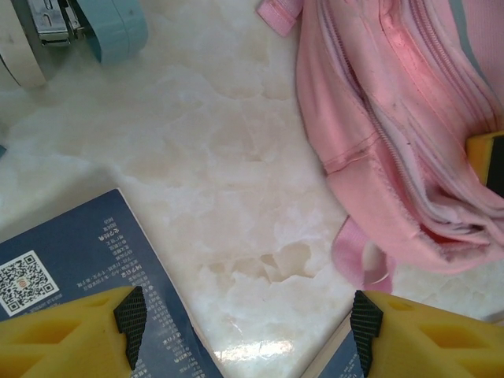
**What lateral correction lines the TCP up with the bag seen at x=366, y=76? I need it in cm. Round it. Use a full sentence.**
Measured left/right from the fingertips, the bag seen at x=366, y=76 sits 6 centimeters to the right.

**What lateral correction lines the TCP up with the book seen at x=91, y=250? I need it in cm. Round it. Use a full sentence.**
Measured left/right from the fingertips, the book seen at x=91, y=250 sits 8 centimeters to the left.

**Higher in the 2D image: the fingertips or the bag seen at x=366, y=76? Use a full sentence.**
In the 2D image, the bag seen at x=366, y=76 appears higher than the fingertips.

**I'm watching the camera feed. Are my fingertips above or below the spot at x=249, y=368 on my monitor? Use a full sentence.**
The fingertips appear above the spot at x=249, y=368 in the frame.

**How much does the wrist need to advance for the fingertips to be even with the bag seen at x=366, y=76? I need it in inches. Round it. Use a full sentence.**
The axial distance from the jaws to the bag seen at x=366, y=76 is 4 inches.

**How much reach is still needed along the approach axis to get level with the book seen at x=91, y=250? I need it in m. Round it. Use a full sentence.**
The axial distance from the jaws to the book seen at x=91, y=250 is 0.06 meters.

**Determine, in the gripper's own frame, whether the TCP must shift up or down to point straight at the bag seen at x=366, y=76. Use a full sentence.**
For pointing at the bag seen at x=366, y=76, the required vertical shift in the gripper's own frame is up.

